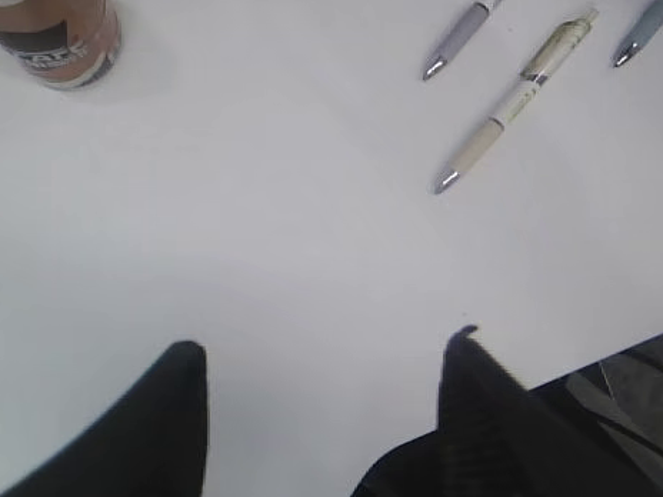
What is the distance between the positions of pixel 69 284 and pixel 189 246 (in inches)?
2.64

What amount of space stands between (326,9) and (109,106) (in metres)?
0.137

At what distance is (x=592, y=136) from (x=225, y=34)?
227mm

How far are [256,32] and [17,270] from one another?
0.187m

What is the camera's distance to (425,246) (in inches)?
16.12

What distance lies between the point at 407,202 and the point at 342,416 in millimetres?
127

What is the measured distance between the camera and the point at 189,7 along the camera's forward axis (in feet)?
1.292

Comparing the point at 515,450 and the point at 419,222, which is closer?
the point at 515,450

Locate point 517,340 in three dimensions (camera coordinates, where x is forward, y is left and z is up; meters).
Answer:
(0.416, -0.108, -0.053)

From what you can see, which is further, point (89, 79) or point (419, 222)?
point (419, 222)

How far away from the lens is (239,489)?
0.391 m

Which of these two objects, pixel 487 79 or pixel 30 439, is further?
pixel 487 79

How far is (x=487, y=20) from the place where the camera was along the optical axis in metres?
0.418

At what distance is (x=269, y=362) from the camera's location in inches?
15.55

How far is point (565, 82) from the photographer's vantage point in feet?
1.392

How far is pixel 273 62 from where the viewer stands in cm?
40.0

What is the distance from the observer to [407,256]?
40.8 cm

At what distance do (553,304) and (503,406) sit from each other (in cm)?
34.2

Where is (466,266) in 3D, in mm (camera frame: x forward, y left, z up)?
(413, -78, -10)

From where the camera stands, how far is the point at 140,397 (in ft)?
0.319

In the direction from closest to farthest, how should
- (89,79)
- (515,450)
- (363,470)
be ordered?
1. (515,450)
2. (89,79)
3. (363,470)

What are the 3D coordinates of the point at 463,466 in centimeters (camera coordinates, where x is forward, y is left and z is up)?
(10.7, -1.9, -3.2)

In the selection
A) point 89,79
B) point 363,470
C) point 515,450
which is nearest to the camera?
point 515,450
